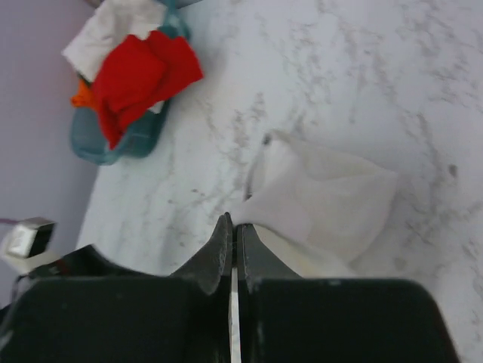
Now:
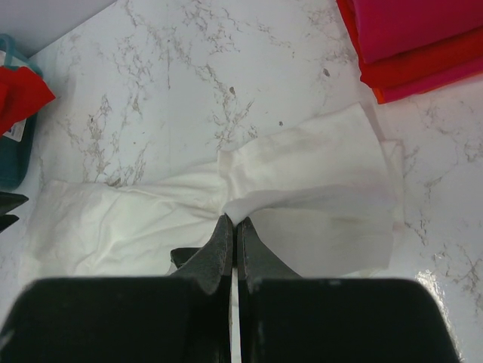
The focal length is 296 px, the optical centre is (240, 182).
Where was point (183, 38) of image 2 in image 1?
[391, 58]
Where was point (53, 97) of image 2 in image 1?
[201, 76]
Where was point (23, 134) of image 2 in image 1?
[162, 107]
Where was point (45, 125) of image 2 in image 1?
[184, 100]
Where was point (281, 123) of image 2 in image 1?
out of view
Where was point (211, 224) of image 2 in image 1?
hidden
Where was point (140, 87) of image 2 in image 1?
[311, 103]
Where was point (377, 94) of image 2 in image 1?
out of view
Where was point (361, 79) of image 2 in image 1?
out of view
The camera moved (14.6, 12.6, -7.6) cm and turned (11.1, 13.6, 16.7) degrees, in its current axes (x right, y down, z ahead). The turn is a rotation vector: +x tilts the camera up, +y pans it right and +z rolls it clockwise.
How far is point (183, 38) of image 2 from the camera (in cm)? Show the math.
In image 1: (391, 58)
Lens distortion: small
With the camera's turn undone = (391, 58) rotated by (-11.1, -13.6, -16.7) degrees = (277, 104)
Disparity in x = 277 - 183 = 94 px
Pixels from centre = 277 - 240 = 37 px
Depth = (focal length * move right - pixels from centre * move ahead) / disparity = (296 * 14.6 - 37 * (-7.6)) / 94 = (4321.6 - (-281.2)) / 94 = 4602.8 / 94 = 49.0 cm
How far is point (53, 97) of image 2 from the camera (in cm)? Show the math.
In image 1: (201, 76)
Lens distortion: small
With the camera's turn undone = (201, 76) rotated by (-11.1, -13.6, -16.7) degrees = (108, 158)
Disparity in y = 158 - 97 = 61 px
Pixels from centre = 158 - 182 = -24 px
Depth = (focal length * move down - pixels from centre * move ahead) / disparity = (296 * 12.6 - (-24) * (-7.6)) / 61 = (3729.6 - 182.4) / 61 = 3547.2 / 61 = 58.2 cm
